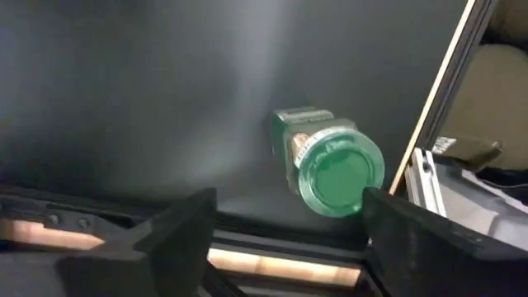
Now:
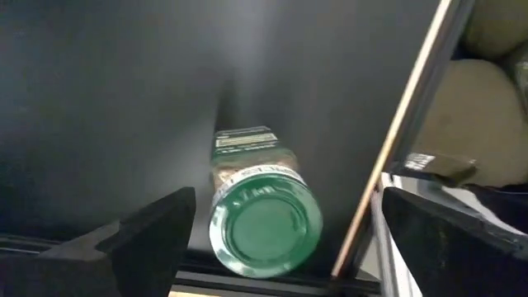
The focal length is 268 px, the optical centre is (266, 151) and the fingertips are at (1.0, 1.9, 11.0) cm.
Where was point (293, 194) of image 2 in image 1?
[363, 148]
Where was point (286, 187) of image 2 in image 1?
[358, 143]
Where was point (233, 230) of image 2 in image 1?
[317, 180]
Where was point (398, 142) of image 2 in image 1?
[429, 122]
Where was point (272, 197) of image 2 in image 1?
[348, 150]
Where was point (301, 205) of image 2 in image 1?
[369, 156]
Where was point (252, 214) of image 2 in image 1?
[332, 165]
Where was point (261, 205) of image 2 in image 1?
[338, 157]
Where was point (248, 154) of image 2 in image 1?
[314, 124]
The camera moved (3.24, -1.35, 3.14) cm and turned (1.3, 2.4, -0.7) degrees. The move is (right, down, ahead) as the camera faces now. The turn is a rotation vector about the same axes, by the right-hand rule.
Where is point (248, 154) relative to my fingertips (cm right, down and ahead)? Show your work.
Same point in image 1: (314, 124)
Lens distortion: small
With the camera's turn undone = (314, 124) rotated by (-1.3, -2.4, 0.7) degrees = (303, 131)
Disparity in x = 303 - 248 = 55 px
Pixels from centre = 303 - 266 = 37 px
Depth = (focal length * move right - pixels from centre * move ahead) / disparity = (268 * 3.24 - 37 * 3.14) / 55 = (868.32 - 116.18) / 55 = 752.14 / 55 = 13.7 cm
Right of the camera = (x - centre x) * depth / focal length = (248 - 266) * 13.7 / 268 = -0.9 cm
Down from the camera = (y - centre y) * depth / focal length = (154 - 151) * 13.7 / 268 = 0.2 cm
Offset = (right, down, depth) - fingertips = (-0.9, 0.2, 13.7) - (1.0, 1.9, 11.0) = (-1.9, -1.7, 2.7) cm
Is that point where the fingertips would close? no
